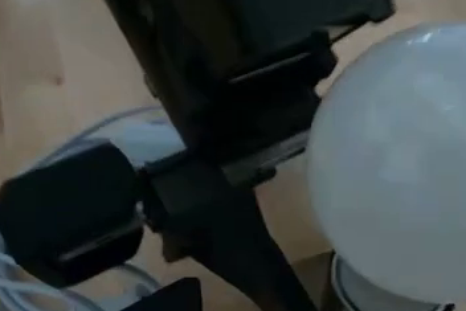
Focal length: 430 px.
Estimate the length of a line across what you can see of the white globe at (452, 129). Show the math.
True size ≈ 5.1 cm
Opposite edges: (450, 27), (458, 301)
Size in the image = √((458 - 450)² + (301 - 27)²) = 274 px
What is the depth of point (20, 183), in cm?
12.1
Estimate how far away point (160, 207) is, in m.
0.136
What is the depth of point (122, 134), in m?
0.274
